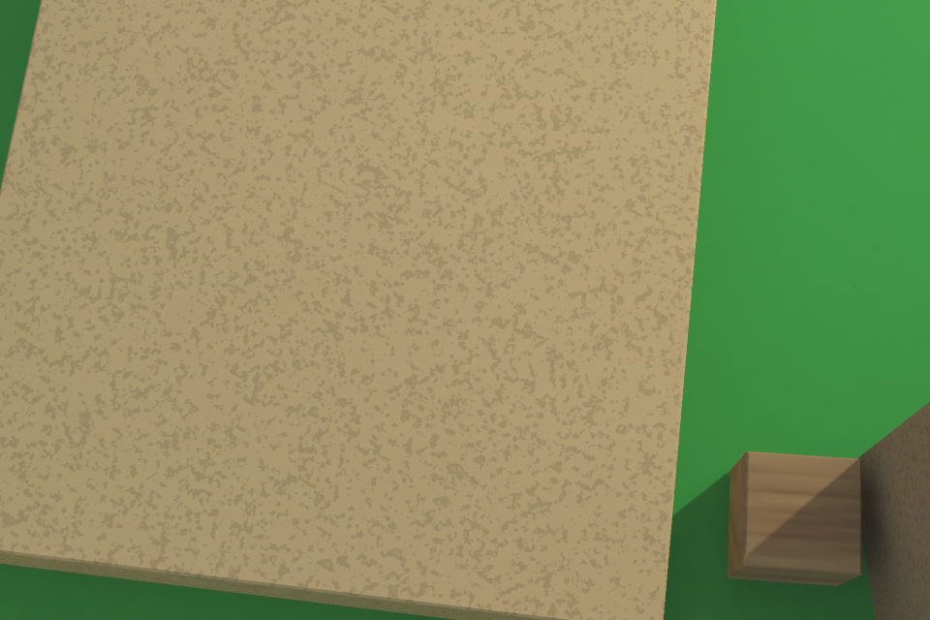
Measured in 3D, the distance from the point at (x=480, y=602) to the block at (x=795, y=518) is 100 mm.
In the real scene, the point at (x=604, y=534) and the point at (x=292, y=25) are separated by 194 mm, point to point.
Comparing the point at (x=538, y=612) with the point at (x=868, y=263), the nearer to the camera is the point at (x=538, y=612).
